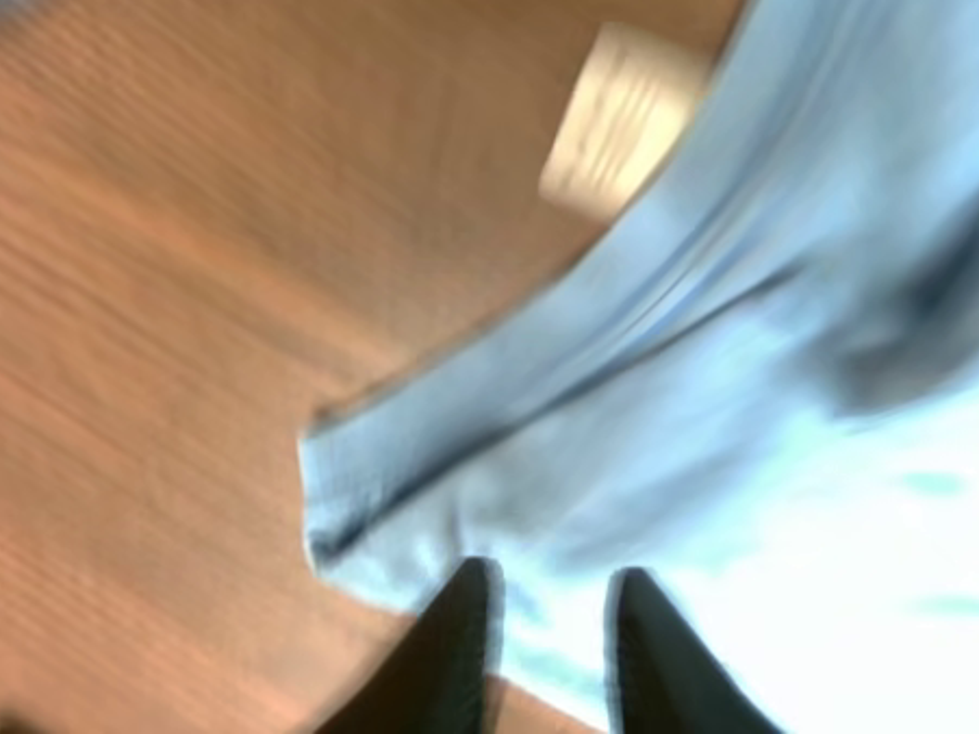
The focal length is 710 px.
is the cloth at (x=862, y=400) on the gripper's right side
=> yes
How far forward of the tool tip is the cloth at (x=862, y=400), along the tool axis? In cm, please. No need to be exact. Leave out the unit.
=> 6
